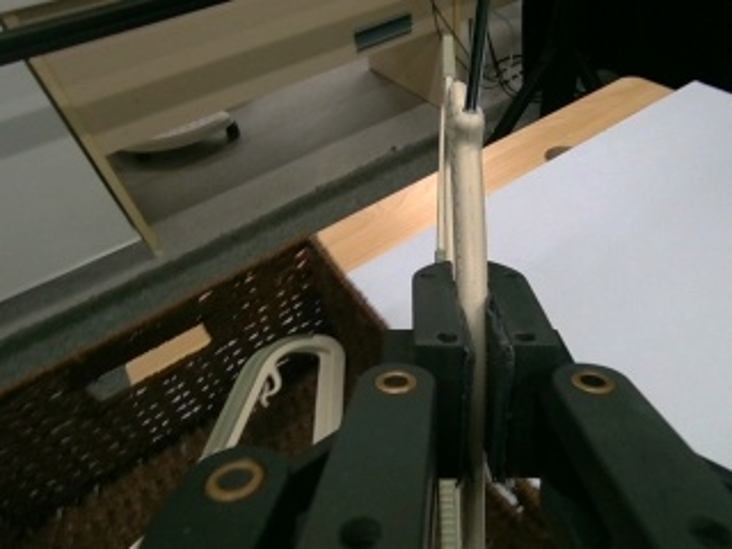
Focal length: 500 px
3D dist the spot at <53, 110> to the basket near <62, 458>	108.8 cm.
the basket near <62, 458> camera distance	34.7 cm.
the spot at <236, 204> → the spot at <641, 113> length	126.6 cm.
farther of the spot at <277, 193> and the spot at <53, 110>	The spot at <277, 193>.
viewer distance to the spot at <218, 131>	183.8 cm.
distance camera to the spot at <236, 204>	162.4 cm.
